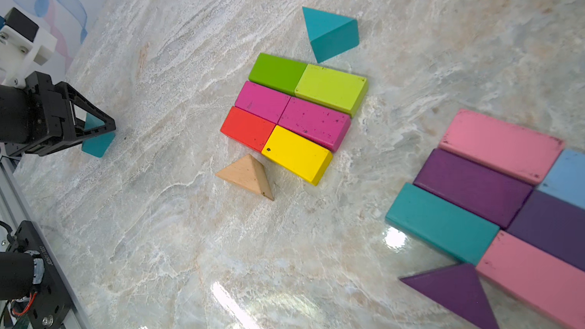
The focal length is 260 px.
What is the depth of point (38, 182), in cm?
45.6
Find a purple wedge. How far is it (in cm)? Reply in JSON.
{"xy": [459, 294], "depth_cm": 15.7}
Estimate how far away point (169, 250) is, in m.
0.297
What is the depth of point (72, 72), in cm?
48.1
